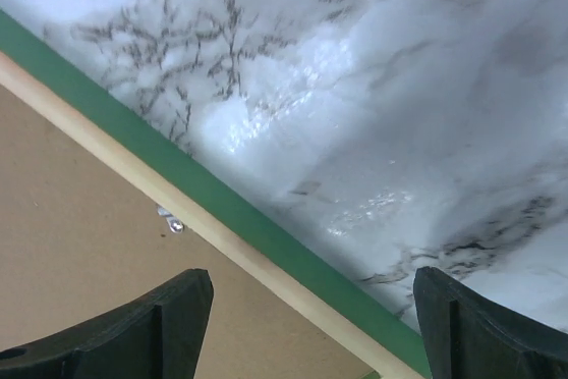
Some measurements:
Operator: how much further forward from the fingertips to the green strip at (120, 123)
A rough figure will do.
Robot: 6cm
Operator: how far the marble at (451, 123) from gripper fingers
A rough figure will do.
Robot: 7cm
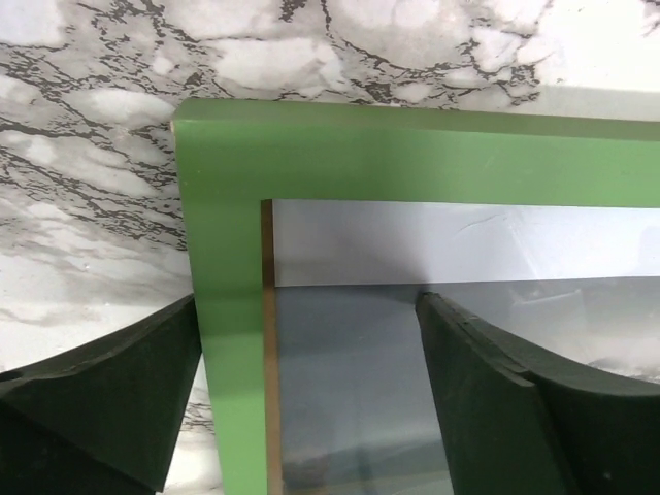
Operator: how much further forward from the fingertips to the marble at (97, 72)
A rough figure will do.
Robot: 2cm
